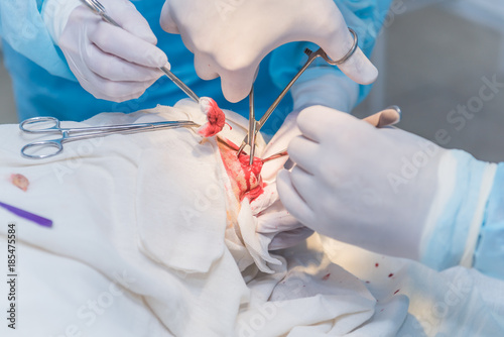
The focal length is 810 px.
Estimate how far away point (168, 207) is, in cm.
70.4
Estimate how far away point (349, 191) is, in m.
0.637
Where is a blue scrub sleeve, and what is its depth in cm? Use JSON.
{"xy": [458, 210], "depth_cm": 61.4}
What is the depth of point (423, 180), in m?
0.622
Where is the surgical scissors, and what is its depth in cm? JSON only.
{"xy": [82, 133], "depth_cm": 73.8}
